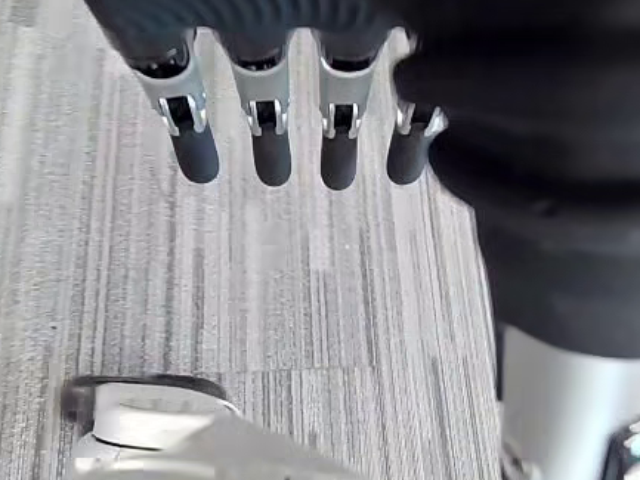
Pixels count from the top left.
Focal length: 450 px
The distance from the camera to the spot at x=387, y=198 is 83 centimetres.
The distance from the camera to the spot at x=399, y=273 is 80 centimetres.
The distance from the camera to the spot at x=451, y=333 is 81 centimetres.
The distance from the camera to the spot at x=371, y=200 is 82 centimetres.
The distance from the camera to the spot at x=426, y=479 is 71 centimetres.
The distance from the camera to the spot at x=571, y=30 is 5 centimetres.
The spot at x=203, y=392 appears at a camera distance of 58 centimetres.
